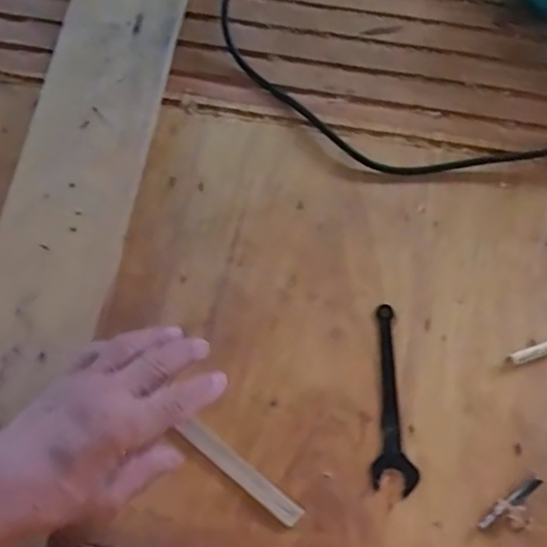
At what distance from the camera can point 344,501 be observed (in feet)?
1.50

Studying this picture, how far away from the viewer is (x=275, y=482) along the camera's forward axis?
46.1cm

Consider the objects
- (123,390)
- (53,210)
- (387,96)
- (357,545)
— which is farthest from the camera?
(387,96)

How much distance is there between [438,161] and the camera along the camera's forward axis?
20.73 inches

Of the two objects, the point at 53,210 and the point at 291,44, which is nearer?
the point at 53,210

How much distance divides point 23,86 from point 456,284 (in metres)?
0.43

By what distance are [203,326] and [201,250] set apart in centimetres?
6.8

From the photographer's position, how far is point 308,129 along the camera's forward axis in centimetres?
53.3

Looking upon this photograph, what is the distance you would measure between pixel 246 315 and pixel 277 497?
0.15 m

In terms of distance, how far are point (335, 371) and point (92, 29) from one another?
1.236ft

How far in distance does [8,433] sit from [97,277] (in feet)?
0.52

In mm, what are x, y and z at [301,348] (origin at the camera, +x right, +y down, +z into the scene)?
(24, 62, 487)

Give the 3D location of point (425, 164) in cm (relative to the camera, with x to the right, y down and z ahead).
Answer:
(13.8, -9.9, 52.8)

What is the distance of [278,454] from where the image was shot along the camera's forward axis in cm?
46.8

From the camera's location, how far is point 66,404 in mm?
368

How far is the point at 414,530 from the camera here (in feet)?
1.48

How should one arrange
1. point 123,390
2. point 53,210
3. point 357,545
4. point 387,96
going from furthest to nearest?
point 387,96 > point 53,210 > point 357,545 > point 123,390

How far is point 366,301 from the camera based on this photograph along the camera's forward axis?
49.5cm

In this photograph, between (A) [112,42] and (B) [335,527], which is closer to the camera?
(B) [335,527]

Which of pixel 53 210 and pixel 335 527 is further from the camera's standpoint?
pixel 53 210

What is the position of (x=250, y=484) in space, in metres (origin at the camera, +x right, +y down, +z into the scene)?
(-0.017, 0.162, 0.445)

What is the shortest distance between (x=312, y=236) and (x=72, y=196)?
0.21 m

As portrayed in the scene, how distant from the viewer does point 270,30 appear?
0.56 metres
